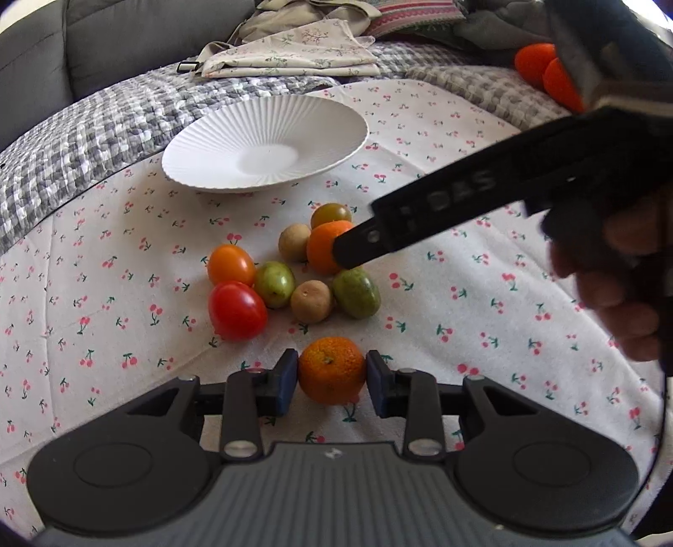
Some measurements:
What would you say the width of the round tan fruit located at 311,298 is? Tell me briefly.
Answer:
2.6 cm or so.
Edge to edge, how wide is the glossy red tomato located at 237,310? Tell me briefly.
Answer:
Looks like 3.4 cm.
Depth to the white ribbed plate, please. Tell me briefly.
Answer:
Somewhere near 33.7 cm.
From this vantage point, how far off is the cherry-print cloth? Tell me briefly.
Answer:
21.9 cm or so.
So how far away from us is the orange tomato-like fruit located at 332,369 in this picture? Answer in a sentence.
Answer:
I'd say 13.5 cm.
